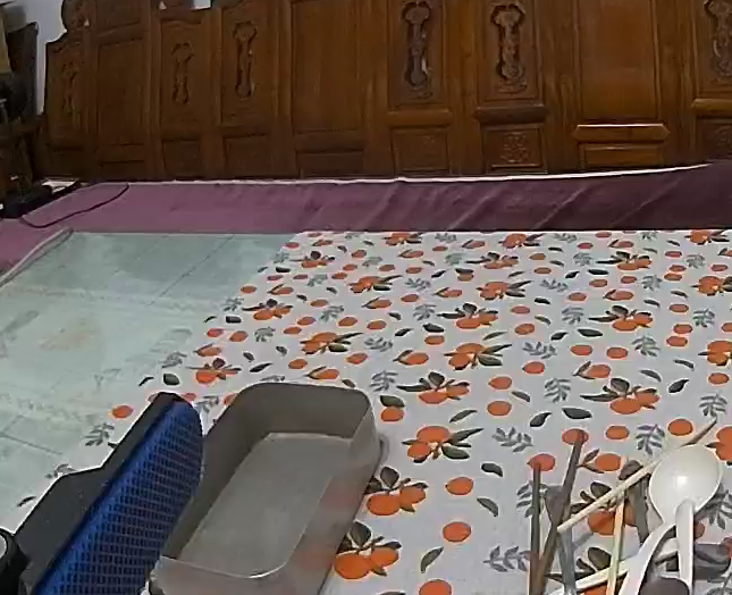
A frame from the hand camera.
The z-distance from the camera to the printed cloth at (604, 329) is 26.8 inches.
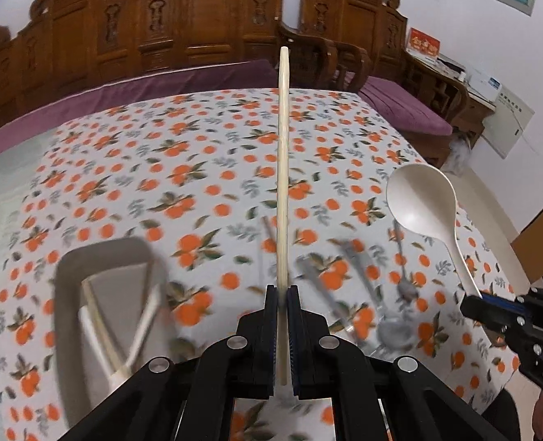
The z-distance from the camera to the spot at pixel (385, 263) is 12.1 inches.
